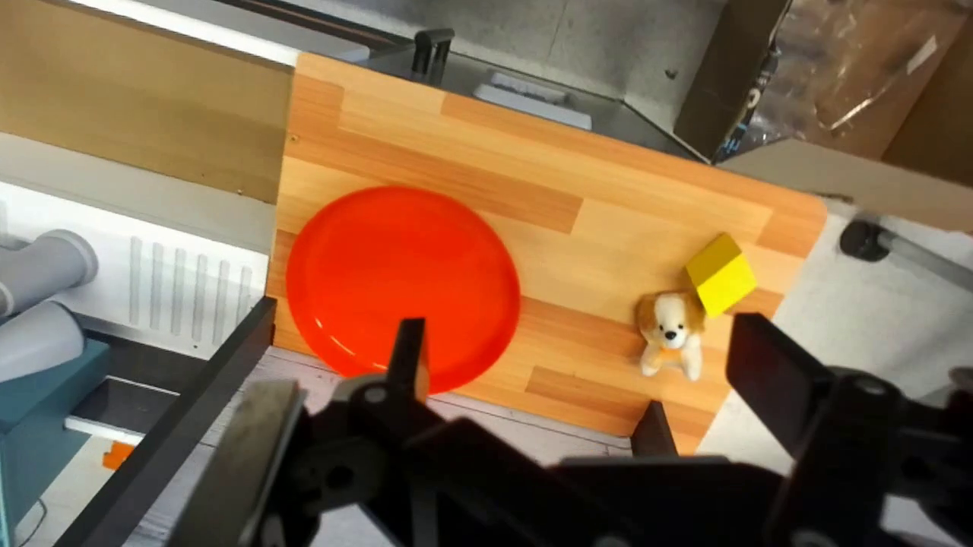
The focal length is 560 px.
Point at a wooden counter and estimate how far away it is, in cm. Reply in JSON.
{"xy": [638, 235], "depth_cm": 42.3}
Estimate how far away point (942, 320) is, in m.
1.054
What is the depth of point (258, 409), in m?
0.105
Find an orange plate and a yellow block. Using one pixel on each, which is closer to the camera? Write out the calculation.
Orange plate: at (403, 282), depth: about 45.4 cm
Yellow block: at (722, 276), depth: about 39.6 cm
Comparison: 39.6 < 45.4
Closer: yellow block
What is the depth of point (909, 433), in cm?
11.0
